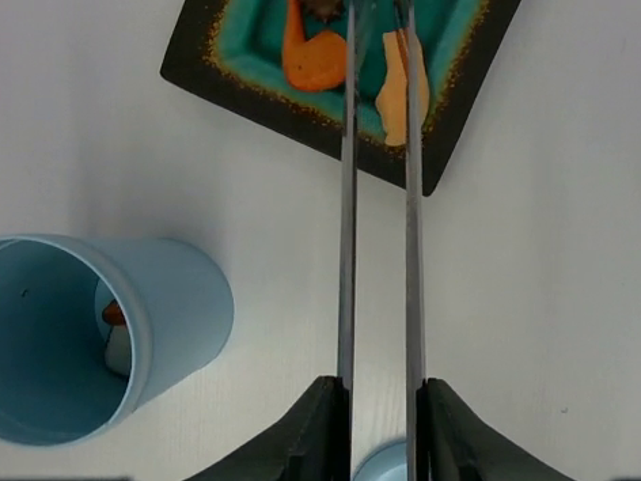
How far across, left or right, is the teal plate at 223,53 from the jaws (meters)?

0.110 left

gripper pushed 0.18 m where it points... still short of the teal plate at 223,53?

Yes

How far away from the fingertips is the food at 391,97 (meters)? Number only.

0.270

